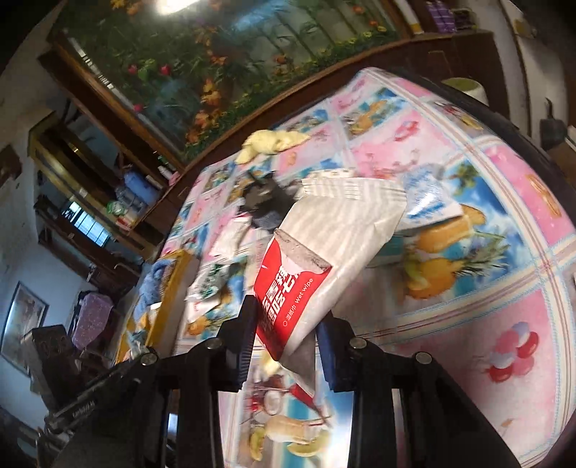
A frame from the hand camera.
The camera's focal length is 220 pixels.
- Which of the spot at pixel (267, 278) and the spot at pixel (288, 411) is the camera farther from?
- Farther: the spot at pixel (288, 411)
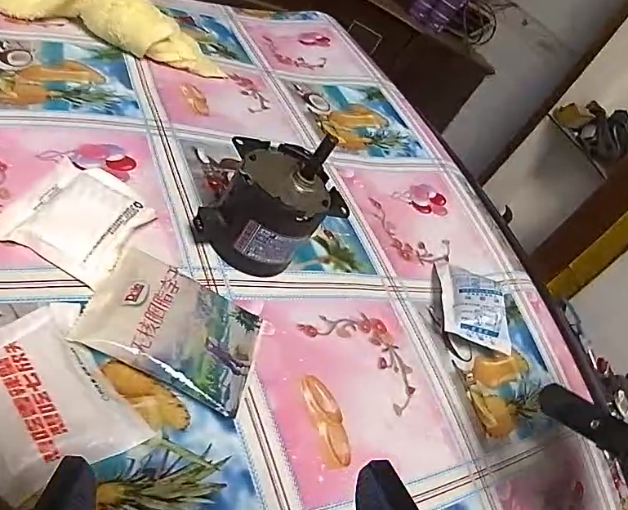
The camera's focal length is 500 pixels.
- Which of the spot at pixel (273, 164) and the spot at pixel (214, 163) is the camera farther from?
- Farther: the spot at pixel (214, 163)
